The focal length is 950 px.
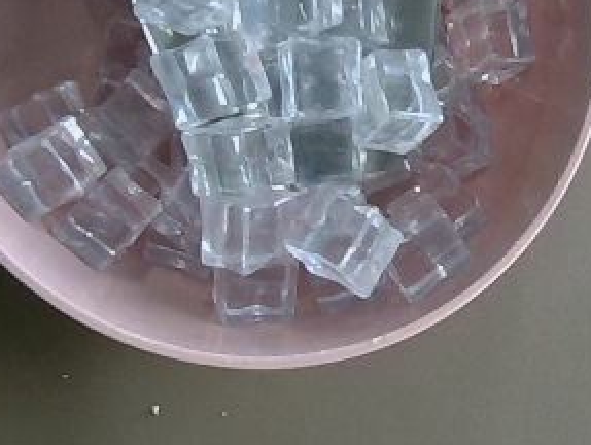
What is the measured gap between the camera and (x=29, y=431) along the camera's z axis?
1.164 ft

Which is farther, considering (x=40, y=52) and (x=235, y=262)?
(x=40, y=52)

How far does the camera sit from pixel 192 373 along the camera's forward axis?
0.36 metres

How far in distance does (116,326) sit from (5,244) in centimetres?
3.8

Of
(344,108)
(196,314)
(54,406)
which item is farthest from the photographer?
(54,406)

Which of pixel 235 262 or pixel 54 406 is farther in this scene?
pixel 54 406

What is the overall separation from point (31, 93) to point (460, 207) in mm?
146

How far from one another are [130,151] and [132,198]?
0.049ft

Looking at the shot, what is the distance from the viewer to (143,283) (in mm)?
314

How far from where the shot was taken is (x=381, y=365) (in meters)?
0.36

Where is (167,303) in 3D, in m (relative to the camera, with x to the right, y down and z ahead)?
(-0.041, 0.026, 0.309)

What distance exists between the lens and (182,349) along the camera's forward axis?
0.27 metres

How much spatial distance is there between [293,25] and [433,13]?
0.04m

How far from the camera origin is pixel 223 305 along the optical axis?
0.31 meters

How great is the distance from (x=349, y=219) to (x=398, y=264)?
0.03 m

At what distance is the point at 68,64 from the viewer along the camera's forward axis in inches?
13.51

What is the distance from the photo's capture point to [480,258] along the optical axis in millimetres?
281

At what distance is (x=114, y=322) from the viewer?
27.4 cm

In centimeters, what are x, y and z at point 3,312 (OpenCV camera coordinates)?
(-10.7, 3.3, 35.8)

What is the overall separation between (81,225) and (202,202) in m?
0.04

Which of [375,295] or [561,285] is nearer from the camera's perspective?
[375,295]

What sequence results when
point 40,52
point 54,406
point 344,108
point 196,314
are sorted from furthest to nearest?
point 54,406
point 40,52
point 196,314
point 344,108

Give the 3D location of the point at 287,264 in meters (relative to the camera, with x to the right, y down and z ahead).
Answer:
(-0.003, 0.013, 0.301)
